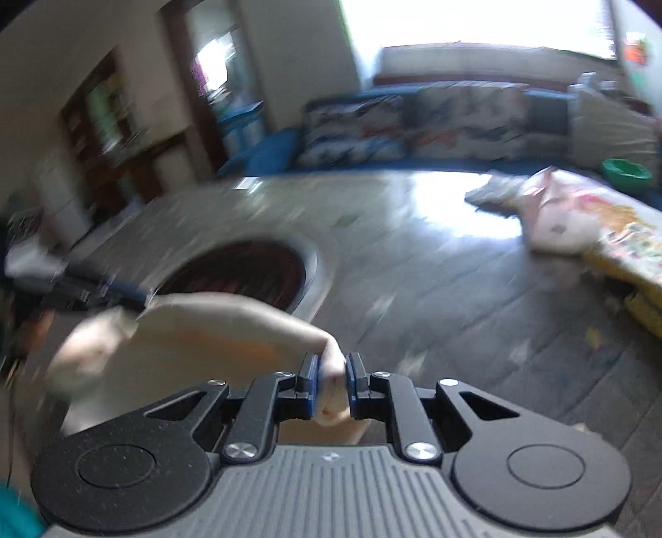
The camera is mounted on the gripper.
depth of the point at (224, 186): 69.7 centimeters
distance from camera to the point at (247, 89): 326.1 centimeters
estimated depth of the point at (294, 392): 9.4 centimeters
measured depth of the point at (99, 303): 25.8 centimeters
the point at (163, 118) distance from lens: 238.1 centimeters
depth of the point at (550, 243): 26.2 centimeters
